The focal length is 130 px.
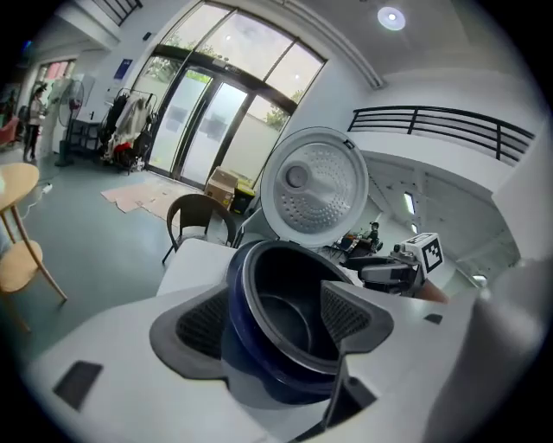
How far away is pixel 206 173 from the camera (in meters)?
2.941

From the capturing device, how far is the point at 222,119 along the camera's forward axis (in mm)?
2475

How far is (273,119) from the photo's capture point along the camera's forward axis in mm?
2791

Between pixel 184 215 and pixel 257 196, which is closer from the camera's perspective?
pixel 184 215

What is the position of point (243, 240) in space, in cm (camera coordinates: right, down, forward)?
(-29.7, 18.8, 117.4)

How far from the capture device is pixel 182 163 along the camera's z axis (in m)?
2.634

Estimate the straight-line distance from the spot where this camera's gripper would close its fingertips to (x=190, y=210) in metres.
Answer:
1.076

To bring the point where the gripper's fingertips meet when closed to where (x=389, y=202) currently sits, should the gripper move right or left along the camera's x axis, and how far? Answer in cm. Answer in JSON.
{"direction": "right", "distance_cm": 512.8}

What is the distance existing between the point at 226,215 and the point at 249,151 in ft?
8.160

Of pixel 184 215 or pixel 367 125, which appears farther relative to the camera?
pixel 367 125

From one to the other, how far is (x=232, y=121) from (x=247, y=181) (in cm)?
150.8

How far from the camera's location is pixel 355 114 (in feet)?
9.337

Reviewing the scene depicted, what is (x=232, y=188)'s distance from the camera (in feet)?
8.671

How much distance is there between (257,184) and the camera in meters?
3.203

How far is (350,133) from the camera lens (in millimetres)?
2679

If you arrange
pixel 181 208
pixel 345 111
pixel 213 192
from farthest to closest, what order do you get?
pixel 345 111
pixel 213 192
pixel 181 208

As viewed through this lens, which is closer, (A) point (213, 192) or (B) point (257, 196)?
(A) point (213, 192)

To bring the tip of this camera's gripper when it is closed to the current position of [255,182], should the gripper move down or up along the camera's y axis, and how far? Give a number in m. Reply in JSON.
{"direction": "up", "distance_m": 1.012}

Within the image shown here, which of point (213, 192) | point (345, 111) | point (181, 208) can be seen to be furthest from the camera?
point (345, 111)

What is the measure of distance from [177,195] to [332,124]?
4101mm

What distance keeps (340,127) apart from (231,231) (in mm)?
3948

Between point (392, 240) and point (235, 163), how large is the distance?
7.896 meters

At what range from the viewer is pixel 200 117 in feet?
7.500

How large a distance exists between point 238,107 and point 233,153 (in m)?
1.103

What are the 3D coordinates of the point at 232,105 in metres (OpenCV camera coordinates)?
(-0.983, -2.620, 2.375)

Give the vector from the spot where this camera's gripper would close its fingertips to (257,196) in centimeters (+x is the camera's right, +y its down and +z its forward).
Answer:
(-42.7, -58.4, 292.3)

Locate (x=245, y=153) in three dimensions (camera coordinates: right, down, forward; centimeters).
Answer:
(-73.9, -162.5, 300.7)
